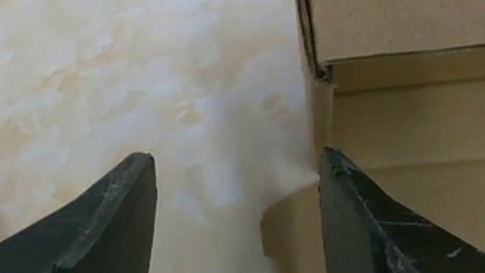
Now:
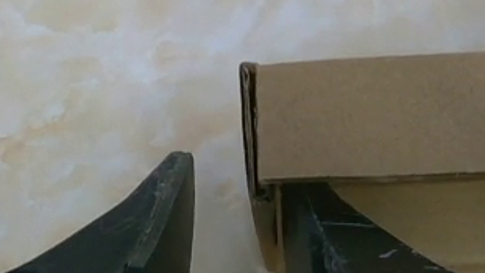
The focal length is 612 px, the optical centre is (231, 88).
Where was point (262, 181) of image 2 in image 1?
[322, 63]
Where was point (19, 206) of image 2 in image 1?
[79, 132]
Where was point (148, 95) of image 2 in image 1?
[192, 21]
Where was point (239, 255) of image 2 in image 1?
[290, 161]
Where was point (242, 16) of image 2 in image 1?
out of view
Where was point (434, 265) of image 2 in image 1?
on the gripper
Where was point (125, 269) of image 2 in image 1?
on the gripper
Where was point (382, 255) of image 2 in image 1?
on the gripper
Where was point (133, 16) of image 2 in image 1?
out of view
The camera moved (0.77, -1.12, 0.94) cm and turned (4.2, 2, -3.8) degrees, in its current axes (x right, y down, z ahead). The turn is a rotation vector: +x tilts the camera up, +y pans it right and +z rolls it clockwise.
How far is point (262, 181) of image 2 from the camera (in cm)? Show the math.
Match in image 1: (322, 63)
Lens distortion: small
Without the rotation = (322, 63) rotated by (-4.2, -2, 3.8) degrees = (300, 113)
Shift in y = 113 - 181 = -68 px
Pixels from centre = 113 - 88 = 25 px
Depth = (focal length · move down - pixels from centre · move ahead) / shift = (612 · (-1.12) - 25 · 0.94) / (-68) = (-685.44 - 23.5) / (-68) = -708.94 / (-68) = 10.4 cm
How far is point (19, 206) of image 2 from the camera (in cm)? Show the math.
Match in image 1: (79, 132)
Lens distortion: small
Without the rotation = (79, 132) rotated by (-4.2, -2, 3.8) degrees = (51, 167)
Shift in y = 167 - 206 = -39 px
Pixels from centre = 167 - 88 = 79 px
Depth = (focal length · move down - pixels from centre · move ahead) / shift = (612 · (-1.12) - 79 · 0.94) / (-39) = (-685.44 - 74.26) / (-39) = -759.7 / (-39) = 19.5 cm
